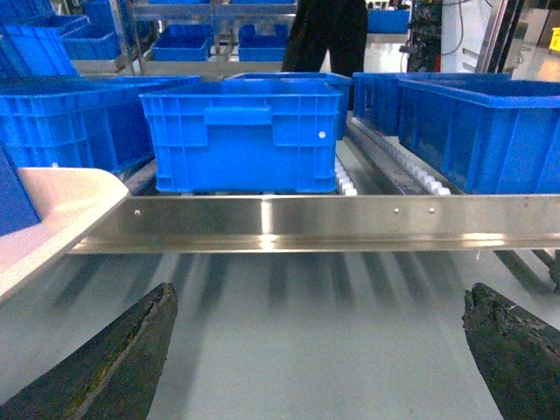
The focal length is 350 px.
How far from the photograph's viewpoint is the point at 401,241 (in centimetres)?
58.6

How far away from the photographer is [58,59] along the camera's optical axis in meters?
1.223

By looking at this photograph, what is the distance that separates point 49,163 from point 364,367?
2.290 ft

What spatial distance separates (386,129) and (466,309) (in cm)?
101.2

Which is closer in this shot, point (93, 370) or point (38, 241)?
point (93, 370)

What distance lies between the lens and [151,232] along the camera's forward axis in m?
0.560

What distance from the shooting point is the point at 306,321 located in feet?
2.680

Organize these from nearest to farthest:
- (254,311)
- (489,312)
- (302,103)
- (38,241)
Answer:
(489,312)
(38,241)
(302,103)
(254,311)

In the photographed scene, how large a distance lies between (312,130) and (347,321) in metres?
0.472

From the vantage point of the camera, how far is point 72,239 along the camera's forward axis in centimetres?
26.3

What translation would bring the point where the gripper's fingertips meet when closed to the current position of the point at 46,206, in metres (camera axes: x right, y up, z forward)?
(-0.234, 0.032, 0.226)

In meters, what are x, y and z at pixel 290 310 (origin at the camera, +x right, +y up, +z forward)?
(0.010, -0.226, 0.846)

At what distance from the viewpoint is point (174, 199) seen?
1.764 ft

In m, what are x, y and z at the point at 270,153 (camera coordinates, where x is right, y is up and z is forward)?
(-0.026, 0.103, 0.574)

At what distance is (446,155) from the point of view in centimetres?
69.2

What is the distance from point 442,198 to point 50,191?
0.517 metres

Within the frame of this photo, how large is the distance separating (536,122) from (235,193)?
49.0cm

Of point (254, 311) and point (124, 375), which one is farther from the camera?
point (254, 311)

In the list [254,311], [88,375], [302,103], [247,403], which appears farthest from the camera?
[254,311]

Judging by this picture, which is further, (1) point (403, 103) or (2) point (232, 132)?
(1) point (403, 103)

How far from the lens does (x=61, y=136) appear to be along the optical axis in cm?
57.7

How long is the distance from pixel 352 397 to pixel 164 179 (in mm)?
529

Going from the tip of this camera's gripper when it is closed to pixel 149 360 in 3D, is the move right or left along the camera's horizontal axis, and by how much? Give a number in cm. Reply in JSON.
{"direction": "left", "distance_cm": 4.2}

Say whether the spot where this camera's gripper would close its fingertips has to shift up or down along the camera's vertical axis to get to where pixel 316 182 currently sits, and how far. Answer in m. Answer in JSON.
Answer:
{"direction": "up", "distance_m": 0.081}

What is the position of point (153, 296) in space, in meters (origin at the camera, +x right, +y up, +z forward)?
(-0.034, -0.021, 0.090)

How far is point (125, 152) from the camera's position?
28.66 inches

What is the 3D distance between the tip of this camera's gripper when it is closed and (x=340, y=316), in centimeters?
76.8
